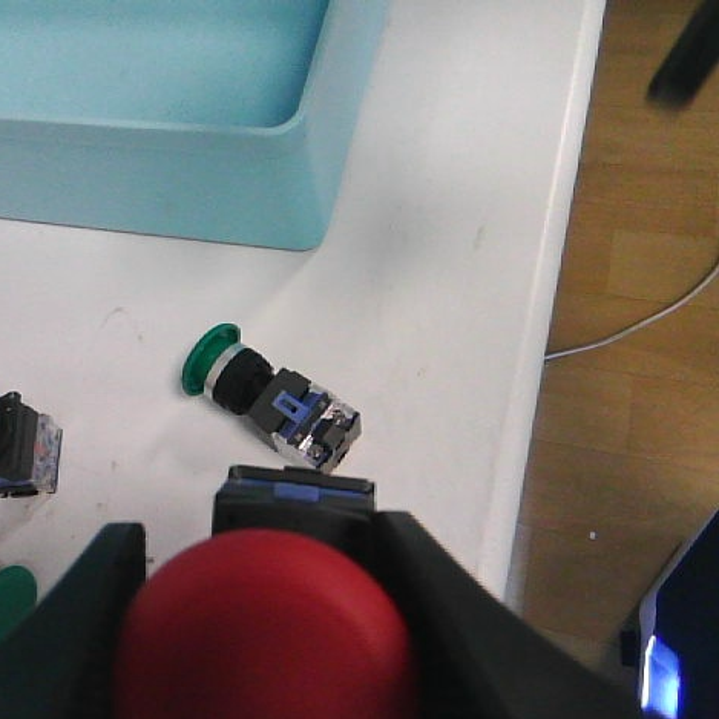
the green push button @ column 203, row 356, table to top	3.2cm
